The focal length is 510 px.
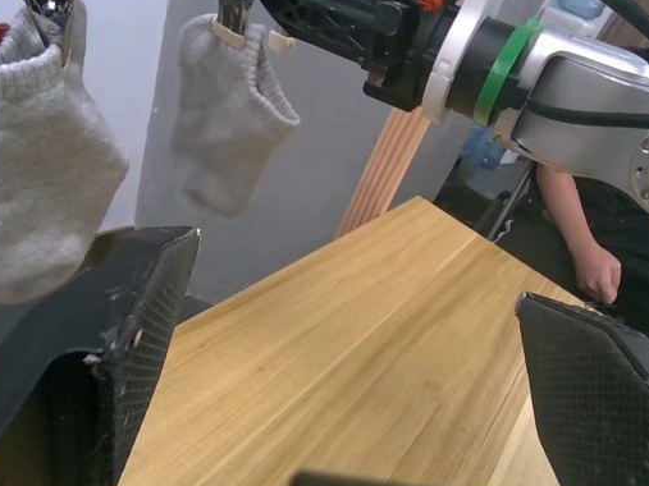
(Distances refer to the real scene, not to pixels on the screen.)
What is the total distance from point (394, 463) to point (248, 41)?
10.28 inches

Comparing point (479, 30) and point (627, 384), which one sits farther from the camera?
point (479, 30)

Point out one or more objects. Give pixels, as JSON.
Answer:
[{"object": "light grey sock", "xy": [228, 109]}]

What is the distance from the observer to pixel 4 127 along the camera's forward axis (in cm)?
17.9

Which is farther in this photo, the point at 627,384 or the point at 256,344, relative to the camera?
the point at 256,344

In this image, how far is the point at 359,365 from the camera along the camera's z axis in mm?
388

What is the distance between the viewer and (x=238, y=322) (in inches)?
15.72

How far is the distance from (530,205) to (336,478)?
113.6 cm

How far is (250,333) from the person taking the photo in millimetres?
393

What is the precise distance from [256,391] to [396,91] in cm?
22.1

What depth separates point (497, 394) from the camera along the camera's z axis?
1.260 feet

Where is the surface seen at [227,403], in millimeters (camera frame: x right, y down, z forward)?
(-65, 107, 334)

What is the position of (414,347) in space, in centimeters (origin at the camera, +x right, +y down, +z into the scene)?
(7.4, 8.6, 41.6)

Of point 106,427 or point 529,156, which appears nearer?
point 106,427

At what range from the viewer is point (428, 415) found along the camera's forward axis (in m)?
0.356

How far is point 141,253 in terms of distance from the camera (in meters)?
0.075

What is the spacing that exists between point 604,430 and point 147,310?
66 mm

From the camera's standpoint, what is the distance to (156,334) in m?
0.073
